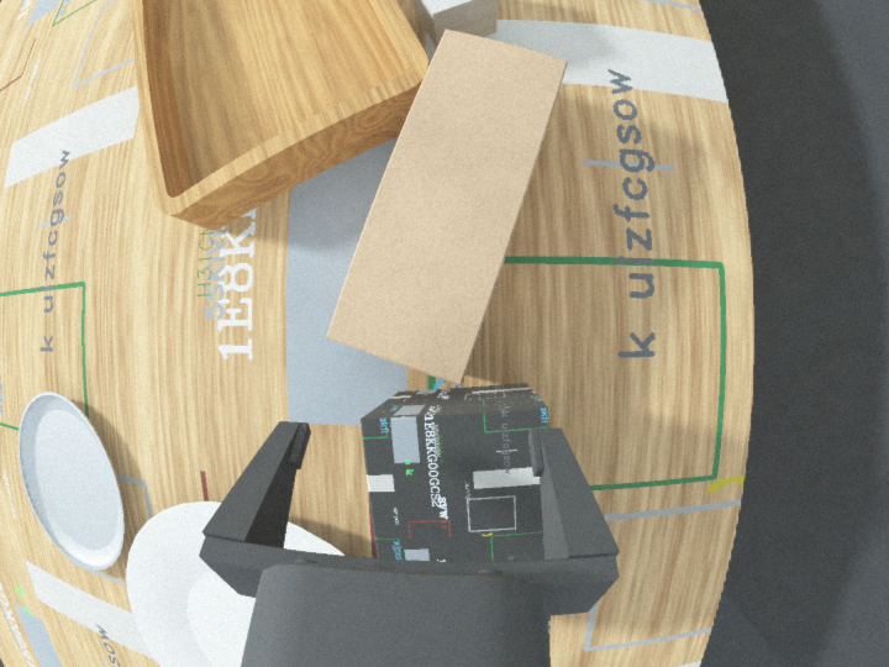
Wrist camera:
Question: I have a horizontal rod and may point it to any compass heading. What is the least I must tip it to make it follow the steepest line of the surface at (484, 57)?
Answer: 0 deg

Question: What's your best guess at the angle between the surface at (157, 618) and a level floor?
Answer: 11 deg

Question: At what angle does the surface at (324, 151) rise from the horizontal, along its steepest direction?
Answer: 90 deg

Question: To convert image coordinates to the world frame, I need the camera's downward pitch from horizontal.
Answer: 85 deg

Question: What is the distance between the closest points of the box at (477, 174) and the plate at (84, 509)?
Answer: 18.8 centimetres

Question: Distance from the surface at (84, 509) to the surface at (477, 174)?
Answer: 34.1 centimetres

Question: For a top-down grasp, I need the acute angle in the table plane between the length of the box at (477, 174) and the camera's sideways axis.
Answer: 71 deg

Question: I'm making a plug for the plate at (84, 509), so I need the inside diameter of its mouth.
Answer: 13.2 centimetres

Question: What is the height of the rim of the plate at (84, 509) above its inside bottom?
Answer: 0.8 centimetres

